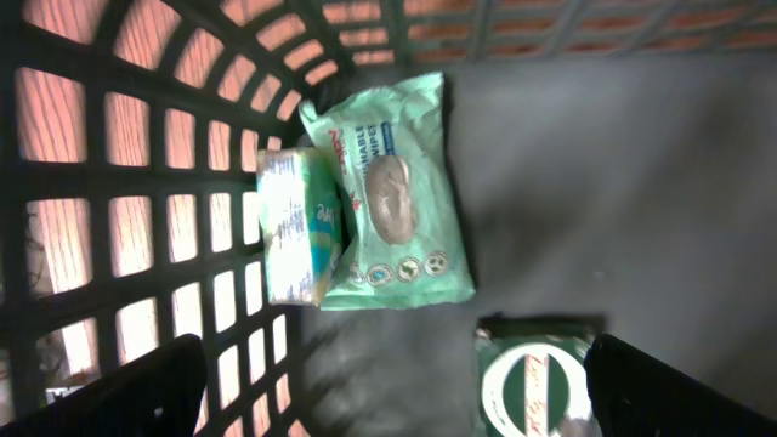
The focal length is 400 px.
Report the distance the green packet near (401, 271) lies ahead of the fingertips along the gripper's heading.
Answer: Roughly 10.3 centimetres
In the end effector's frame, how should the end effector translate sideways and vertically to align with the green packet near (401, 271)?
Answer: Right: 0.6 centimetres and down: 4.3 centimetres
